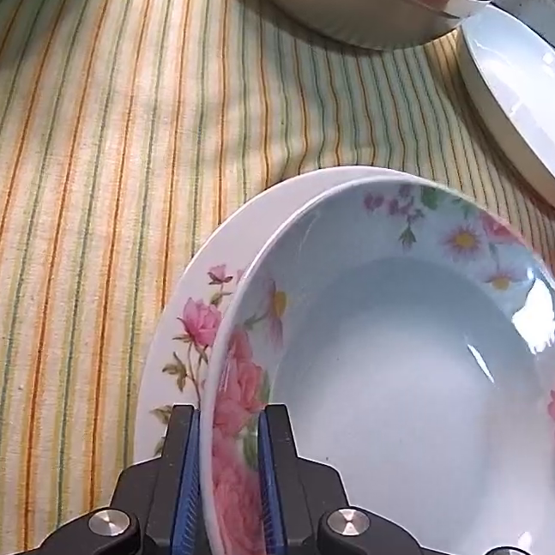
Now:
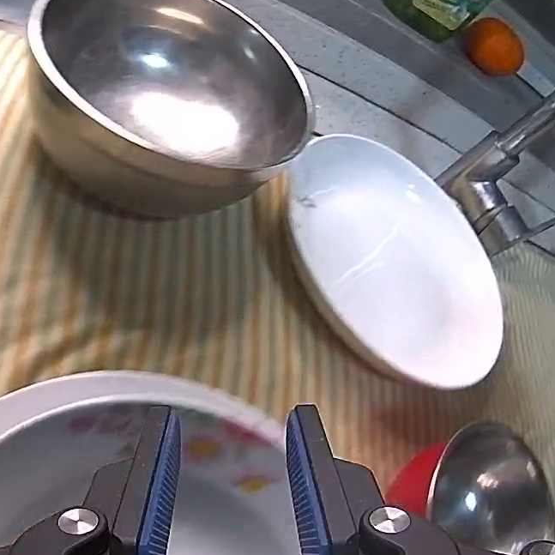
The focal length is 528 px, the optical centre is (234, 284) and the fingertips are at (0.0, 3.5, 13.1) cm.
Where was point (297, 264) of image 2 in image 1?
[479, 105]
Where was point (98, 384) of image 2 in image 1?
[371, 172]
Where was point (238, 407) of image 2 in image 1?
[483, 208]
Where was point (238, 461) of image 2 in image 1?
[491, 256]
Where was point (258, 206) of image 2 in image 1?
[430, 58]
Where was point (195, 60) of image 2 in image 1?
out of view
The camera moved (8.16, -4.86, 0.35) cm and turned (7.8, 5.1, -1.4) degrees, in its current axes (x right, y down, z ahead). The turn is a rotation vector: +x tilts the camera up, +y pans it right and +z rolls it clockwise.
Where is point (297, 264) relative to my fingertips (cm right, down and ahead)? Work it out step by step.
In image 1: (479, 105)
Lens distortion: too large to triangulate
Estimated depth ≈ 27.0 cm
Right of the camera = (x − centre x) × depth / focal length = (297 − 234) × 27.0 / 528 = 3.2 cm
Down from the camera = (y − centre y) × depth / focal length = (264 − 284) × 27.0 / 528 = -1.0 cm
Offset = (right, down, depth) − fingertips = (3.2, -1.0, 27.0) − (0.0, 3.5, 13.1) = (3.2, -4.5, 13.9) cm
Between the fingers? no
